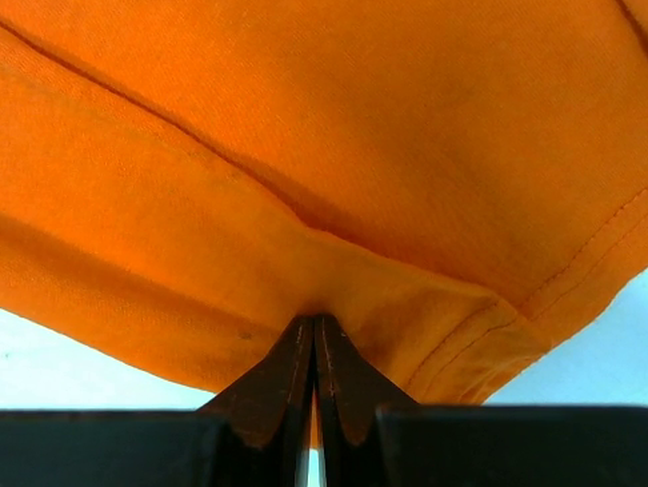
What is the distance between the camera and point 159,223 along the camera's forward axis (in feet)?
0.421

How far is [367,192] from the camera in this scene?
12.8 centimetres

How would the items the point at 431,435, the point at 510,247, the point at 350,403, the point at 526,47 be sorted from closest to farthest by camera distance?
the point at 431,435
the point at 350,403
the point at 526,47
the point at 510,247

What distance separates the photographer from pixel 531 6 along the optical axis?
4.38 inches

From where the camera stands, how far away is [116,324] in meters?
0.137

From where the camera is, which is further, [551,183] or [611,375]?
[611,375]

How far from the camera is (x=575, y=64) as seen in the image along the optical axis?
118mm

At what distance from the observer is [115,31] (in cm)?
10.6

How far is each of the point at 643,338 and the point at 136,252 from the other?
14.9 cm

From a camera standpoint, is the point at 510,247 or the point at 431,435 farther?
the point at 510,247

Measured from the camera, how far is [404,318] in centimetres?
14.5

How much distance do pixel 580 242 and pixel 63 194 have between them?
131 mm

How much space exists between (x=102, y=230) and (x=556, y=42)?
11.3cm

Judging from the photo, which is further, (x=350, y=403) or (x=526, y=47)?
(x=526, y=47)

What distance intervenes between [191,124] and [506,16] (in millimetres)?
72

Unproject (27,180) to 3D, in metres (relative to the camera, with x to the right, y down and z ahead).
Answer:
(-0.069, -0.015, 0.120)

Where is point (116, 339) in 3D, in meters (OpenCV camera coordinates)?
(-0.056, 0.026, 0.139)

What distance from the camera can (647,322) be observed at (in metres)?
0.156

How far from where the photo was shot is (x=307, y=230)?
12.9cm

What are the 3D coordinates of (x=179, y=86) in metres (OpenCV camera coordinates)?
(-0.031, -0.034, 0.113)

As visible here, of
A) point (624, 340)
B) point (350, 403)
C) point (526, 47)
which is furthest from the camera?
point (624, 340)

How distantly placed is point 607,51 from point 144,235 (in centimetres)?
11.5

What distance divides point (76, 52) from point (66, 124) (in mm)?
16
